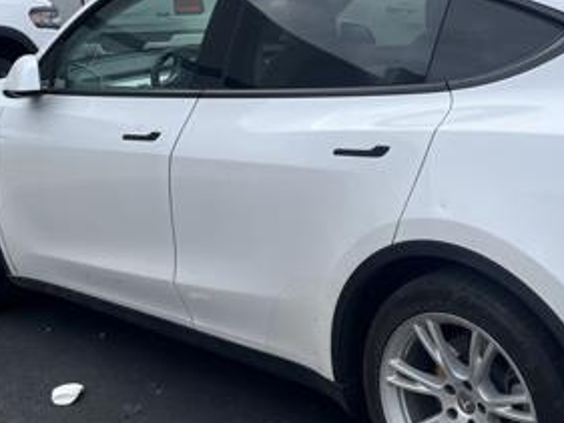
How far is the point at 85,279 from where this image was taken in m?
3.91

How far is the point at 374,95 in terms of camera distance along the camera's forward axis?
273 cm

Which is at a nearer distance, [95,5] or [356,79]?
[356,79]

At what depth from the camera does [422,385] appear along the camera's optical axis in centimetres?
269

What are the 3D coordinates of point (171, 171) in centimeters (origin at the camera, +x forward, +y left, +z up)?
(329, 36, 14)

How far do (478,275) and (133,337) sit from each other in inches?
88.3

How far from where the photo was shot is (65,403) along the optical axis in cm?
376

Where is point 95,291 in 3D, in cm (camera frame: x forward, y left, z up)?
(388, 72, -31)

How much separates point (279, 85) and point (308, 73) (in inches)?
4.5

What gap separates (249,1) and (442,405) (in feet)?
4.79

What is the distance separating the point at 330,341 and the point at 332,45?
90cm

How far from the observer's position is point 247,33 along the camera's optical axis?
3.18 metres

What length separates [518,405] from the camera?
2.46 m

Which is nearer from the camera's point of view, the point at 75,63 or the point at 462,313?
the point at 462,313

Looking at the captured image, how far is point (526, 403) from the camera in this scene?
2416mm

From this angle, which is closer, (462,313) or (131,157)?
(462,313)

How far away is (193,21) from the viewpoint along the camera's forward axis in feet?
11.4

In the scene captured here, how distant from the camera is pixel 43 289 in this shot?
424cm

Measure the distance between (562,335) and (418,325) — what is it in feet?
1.54

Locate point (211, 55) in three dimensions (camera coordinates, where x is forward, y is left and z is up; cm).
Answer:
(329, 23, 53)

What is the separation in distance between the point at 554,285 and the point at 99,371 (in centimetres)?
230
